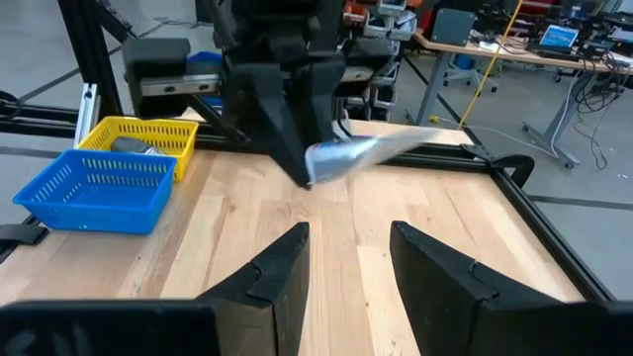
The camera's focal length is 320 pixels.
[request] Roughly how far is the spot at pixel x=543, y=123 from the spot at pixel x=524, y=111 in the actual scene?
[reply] 0.27 m
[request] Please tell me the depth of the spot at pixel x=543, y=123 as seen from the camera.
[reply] 3.06 m
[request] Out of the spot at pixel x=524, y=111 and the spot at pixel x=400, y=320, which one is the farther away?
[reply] the spot at pixel x=524, y=111
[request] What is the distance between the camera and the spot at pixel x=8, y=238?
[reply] 0.37 m
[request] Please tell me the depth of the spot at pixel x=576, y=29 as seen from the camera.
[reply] 2.10 m
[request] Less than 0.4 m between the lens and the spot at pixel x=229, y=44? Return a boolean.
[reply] true
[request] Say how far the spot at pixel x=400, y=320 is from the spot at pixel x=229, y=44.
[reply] 0.33 m
